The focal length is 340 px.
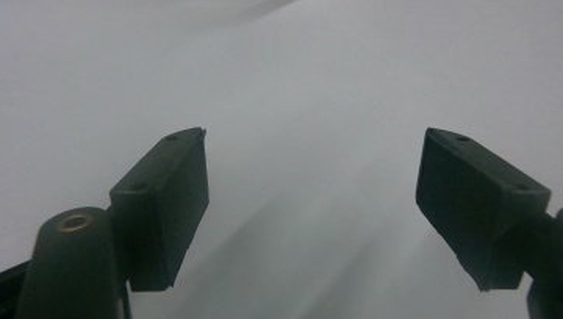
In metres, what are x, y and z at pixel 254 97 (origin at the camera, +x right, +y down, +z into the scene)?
(-0.012, -0.028, 0.156)

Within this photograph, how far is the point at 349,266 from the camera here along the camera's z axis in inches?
4.42

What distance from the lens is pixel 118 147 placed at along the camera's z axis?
135mm

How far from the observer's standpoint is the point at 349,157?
0.139m

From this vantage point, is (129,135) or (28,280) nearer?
(28,280)

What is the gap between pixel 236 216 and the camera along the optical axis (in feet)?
0.395

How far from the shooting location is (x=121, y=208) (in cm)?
7.0

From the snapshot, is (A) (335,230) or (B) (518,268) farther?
(A) (335,230)

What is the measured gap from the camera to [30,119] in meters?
0.140

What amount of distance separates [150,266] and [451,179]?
7.5cm

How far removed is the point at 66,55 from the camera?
0.537 feet

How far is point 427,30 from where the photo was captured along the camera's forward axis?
0.197 meters

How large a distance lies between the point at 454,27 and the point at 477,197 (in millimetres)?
164

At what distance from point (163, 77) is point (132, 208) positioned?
0.344 ft

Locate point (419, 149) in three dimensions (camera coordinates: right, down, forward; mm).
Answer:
(60, -4, 145)

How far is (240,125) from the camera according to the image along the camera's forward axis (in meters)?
0.145

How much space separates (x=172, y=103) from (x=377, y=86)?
9.7cm

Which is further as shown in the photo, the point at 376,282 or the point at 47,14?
the point at 47,14

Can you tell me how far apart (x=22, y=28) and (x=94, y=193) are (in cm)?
11.2

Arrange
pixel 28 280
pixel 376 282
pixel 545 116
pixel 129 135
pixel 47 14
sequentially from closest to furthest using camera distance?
pixel 28 280 < pixel 376 282 < pixel 129 135 < pixel 545 116 < pixel 47 14

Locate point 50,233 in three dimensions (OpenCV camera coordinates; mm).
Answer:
(-45, 14, 67)

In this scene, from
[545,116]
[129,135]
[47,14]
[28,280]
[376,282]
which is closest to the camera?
[28,280]

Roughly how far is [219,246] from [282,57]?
0.104 meters
